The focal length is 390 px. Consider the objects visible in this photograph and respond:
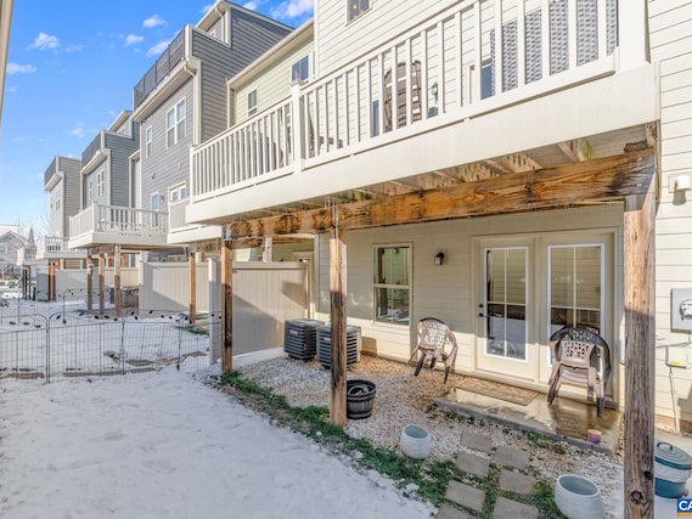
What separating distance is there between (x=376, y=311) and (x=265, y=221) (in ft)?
9.34

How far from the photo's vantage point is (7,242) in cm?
3841

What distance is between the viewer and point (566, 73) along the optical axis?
2.53 m

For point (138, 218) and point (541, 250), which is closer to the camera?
point (541, 250)

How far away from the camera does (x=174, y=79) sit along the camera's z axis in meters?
12.7

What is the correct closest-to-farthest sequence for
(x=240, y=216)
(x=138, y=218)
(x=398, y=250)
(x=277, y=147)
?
(x=277, y=147), (x=240, y=216), (x=398, y=250), (x=138, y=218)

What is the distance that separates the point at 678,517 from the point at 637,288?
5.83ft

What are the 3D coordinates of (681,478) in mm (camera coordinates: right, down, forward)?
(2478, 1621, 2991)

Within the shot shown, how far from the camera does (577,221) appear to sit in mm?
4905

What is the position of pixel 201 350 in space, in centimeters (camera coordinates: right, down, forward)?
(-303, 190, 799)

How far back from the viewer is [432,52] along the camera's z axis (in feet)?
19.0

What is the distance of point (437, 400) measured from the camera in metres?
4.87

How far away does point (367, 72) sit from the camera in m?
3.61

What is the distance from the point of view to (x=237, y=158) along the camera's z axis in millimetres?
5466

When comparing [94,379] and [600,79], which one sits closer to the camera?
[600,79]

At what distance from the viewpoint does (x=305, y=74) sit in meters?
9.83

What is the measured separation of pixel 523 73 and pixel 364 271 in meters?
5.06

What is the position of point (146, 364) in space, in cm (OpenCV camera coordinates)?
(-362, 190, 690)

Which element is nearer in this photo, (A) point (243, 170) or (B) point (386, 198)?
(B) point (386, 198)

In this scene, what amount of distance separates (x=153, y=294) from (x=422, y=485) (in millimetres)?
11986

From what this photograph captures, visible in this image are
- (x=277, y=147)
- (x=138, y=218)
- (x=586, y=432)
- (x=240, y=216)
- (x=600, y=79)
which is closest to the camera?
(x=600, y=79)

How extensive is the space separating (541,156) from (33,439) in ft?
17.5

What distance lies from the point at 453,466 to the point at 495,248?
10.8 ft
